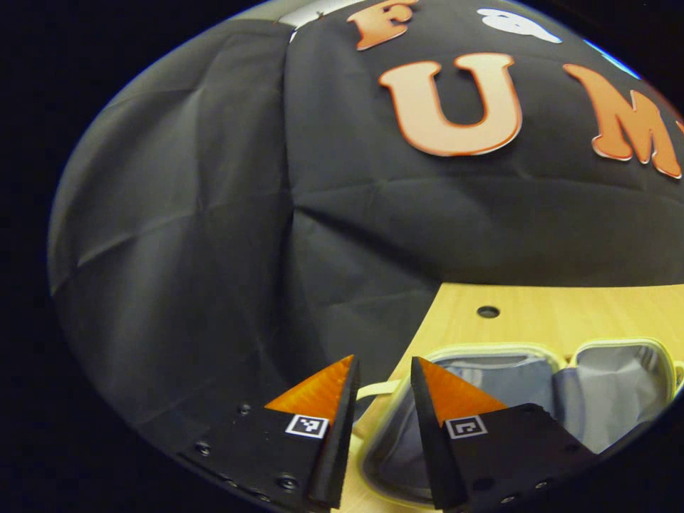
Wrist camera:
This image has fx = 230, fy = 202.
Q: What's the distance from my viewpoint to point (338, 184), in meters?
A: 0.575m.
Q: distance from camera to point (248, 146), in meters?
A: 0.493m.
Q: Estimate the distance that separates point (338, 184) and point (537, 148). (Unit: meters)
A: 0.498m.
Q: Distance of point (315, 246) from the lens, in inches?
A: 25.2in.
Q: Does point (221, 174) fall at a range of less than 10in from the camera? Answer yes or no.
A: No.
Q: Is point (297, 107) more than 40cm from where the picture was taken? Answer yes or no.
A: Yes.
